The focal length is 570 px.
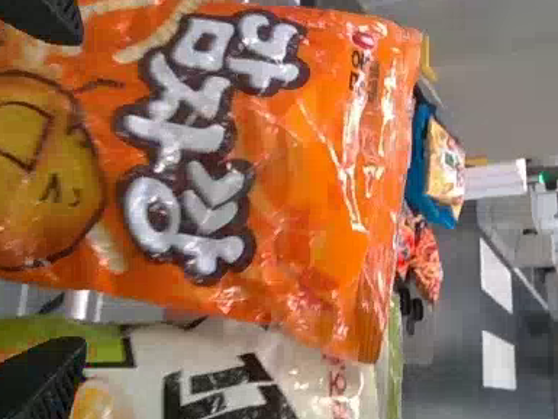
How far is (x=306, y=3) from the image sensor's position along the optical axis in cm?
107.9

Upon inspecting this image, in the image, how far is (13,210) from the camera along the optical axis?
22.2 cm

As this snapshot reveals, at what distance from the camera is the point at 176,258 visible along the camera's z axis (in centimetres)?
21.6

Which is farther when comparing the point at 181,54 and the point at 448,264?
the point at 448,264

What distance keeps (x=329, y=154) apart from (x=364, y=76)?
0.042m

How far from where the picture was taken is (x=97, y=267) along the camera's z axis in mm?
218

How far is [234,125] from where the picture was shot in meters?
0.228

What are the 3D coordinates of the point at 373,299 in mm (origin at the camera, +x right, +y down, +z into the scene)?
(38, 36, 229)

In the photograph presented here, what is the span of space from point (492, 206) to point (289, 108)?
6.173 m

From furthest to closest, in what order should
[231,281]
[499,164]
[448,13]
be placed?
1. [499,164]
2. [448,13]
3. [231,281]

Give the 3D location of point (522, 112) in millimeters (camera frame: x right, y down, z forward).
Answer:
(754, -302, 1716)

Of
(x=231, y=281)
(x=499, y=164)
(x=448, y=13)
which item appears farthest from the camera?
(x=499, y=164)

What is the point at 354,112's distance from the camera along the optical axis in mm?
237

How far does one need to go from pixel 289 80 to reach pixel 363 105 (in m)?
0.034

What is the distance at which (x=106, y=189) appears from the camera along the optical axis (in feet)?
0.724

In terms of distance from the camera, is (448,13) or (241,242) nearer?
(241,242)

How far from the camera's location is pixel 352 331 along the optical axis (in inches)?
8.87

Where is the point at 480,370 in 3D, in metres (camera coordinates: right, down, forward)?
(1.898, 1.519, 5.322)

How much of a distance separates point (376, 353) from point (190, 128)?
0.117 meters

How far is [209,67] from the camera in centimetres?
23.4

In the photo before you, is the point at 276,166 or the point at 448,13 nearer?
the point at 276,166

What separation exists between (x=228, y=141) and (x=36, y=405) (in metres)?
0.121

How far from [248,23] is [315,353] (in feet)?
0.461
